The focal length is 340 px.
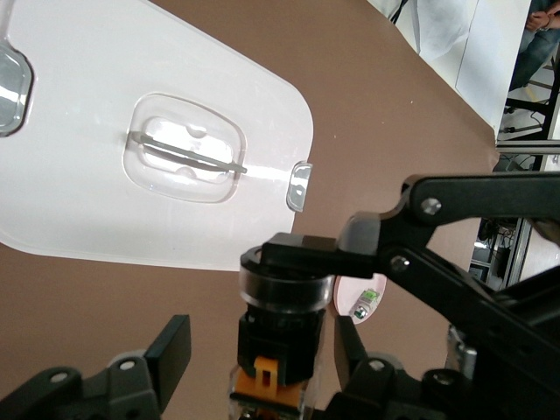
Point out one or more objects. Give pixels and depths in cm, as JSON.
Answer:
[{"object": "switch", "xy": [276, 351], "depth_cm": 15.0}]

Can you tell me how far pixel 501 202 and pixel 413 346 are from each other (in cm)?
105.3

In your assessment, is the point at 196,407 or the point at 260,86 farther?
the point at 196,407

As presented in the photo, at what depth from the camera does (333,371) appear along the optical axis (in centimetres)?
80.6

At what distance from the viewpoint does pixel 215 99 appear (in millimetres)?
351

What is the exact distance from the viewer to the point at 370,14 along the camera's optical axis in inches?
27.49

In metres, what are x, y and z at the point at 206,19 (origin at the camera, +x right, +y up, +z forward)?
(-0.111, 0.281, 0.488)

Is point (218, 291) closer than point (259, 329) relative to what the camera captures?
No

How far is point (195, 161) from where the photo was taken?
13.64 inches

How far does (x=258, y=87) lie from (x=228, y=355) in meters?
0.457

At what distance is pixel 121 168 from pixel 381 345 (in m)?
0.845

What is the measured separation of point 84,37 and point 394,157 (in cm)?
70.4

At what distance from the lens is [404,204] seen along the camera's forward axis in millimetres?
145

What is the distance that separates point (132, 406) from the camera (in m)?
0.087

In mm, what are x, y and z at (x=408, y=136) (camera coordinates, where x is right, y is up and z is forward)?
(316, 193, 851)

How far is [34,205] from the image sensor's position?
266mm

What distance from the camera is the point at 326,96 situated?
0.656 metres

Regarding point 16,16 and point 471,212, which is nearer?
point 471,212
